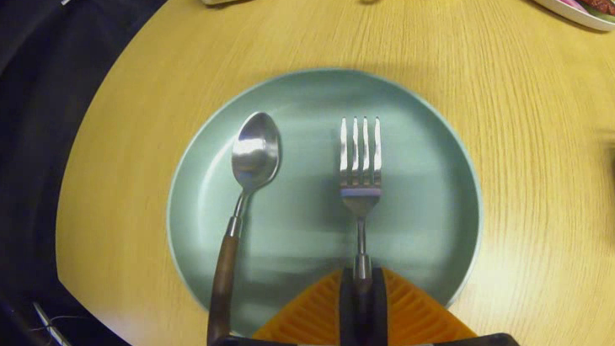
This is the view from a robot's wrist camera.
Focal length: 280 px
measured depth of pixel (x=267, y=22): 10.9in.
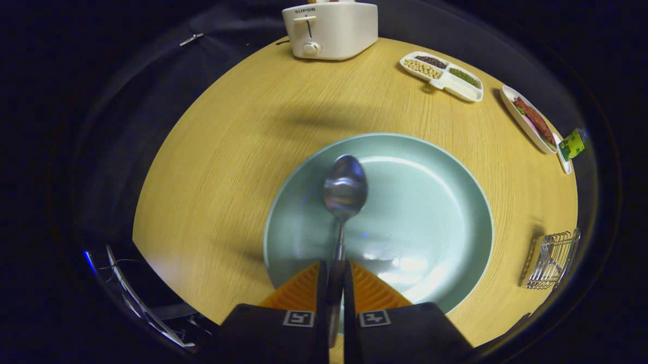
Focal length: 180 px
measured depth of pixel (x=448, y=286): 4.4in.
